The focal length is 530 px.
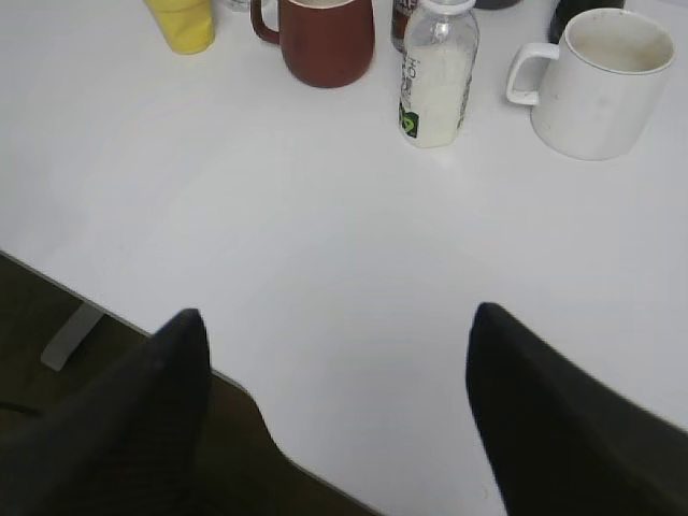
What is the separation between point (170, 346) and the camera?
9.7 centimetres

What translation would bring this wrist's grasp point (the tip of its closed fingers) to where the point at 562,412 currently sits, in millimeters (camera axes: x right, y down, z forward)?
(33, 0, -43)

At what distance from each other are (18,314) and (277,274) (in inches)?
48.11

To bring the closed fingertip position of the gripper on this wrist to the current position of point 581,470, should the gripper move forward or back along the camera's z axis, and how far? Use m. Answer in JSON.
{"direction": "back", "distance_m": 0.049}

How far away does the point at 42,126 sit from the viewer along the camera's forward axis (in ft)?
1.576

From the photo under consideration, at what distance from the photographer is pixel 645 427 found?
7.3 cm

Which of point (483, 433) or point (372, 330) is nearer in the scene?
point (483, 433)

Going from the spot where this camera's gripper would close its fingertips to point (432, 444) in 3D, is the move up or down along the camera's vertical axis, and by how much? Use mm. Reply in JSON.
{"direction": "down", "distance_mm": 98}

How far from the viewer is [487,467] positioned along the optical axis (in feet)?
1.015

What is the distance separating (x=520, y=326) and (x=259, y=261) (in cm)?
30.2

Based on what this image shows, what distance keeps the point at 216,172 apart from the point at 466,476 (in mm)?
295

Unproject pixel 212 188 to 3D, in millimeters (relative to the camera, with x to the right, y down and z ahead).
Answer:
(-110, -41, 433)

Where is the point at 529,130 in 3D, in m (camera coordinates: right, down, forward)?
(0.158, -0.093, 0.457)

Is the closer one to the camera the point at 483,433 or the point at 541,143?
the point at 483,433

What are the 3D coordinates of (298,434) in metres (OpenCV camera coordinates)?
(-0.029, 0.120, 0.323)

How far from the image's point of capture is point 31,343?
1279 millimetres

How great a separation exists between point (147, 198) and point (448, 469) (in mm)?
302

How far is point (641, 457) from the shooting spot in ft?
0.215

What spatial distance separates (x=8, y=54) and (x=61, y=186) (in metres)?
0.206

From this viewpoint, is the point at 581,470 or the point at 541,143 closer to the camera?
the point at 581,470

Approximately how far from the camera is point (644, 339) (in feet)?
1.145

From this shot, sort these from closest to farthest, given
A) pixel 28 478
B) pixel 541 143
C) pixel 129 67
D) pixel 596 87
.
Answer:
pixel 28 478
pixel 596 87
pixel 541 143
pixel 129 67

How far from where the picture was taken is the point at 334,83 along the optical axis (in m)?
0.488

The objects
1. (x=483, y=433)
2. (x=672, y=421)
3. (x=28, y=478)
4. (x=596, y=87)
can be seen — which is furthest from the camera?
(x=596, y=87)

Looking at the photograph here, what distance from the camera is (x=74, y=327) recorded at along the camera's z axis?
1.280 meters

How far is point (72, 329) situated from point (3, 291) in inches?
9.72

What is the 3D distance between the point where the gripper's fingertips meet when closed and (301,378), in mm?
233
